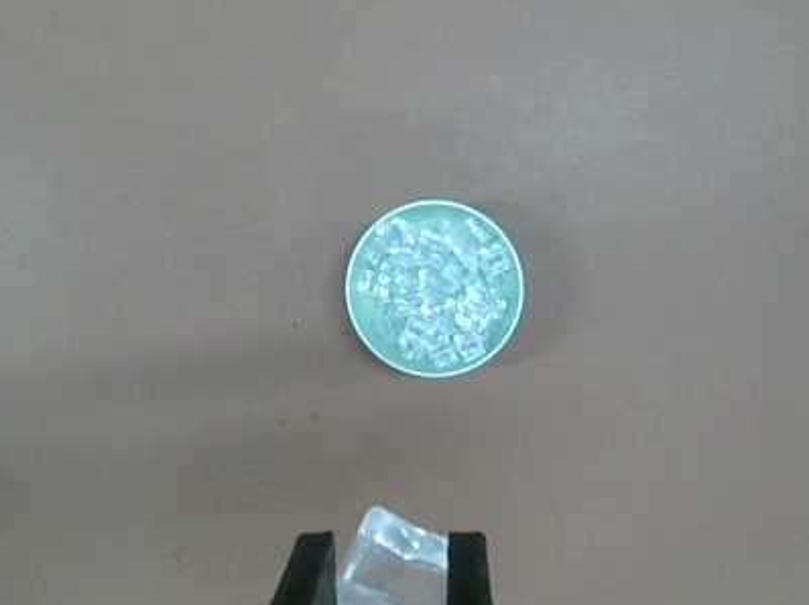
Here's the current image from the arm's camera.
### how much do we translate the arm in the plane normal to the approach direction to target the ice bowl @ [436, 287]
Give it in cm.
Right by 1.1 centimeters / up by 1.0 centimeters.

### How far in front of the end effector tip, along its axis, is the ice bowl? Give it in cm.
~44.9 centimeters.

